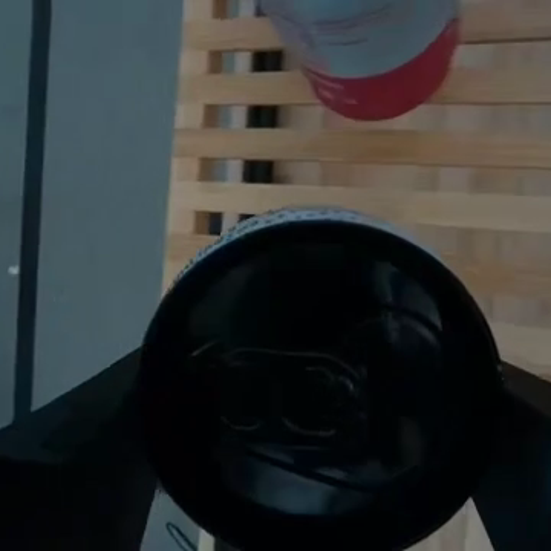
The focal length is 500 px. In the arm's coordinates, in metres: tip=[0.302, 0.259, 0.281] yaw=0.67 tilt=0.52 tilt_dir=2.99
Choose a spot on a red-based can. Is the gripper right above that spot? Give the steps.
Red-based can: at (372, 46)
Going straight down, the gripper lands at: (318, 366)
Error right in the picture ≈ 0.006 m
Error up in the picture ≈ 0.088 m
Picture right, in the arm's axes = (cos(yaw), sin(yaw)) = (cos(0.67), sin(0.67)) = (0.784, 0.621)
Picture up, in the arm's axes = (-sin(yaw), cos(yaw)) = (-0.621, 0.784)
Move = error right · picture right + error up · picture up = 0.006 · (0.784, 0.621) + 0.088 · (-0.621, 0.784) = (-0.050, 0.073) m
Goal = tip + move = (0.302, 0.259) + (-0.050, 0.073) = (0.252, 0.332) m
Distance to move = √((-0.050)² + 0.073²) = 0.088 m
Lined up (within 0.02 m)? 0.088 ≥ 0.02, so no
